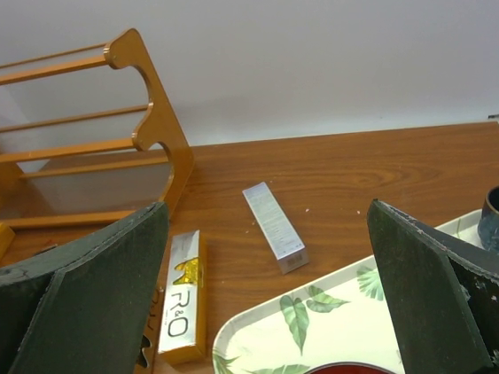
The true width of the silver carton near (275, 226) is 42 millimeters.
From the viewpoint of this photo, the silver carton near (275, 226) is 533 millimeters away.
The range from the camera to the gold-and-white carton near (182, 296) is 470 millimeters.
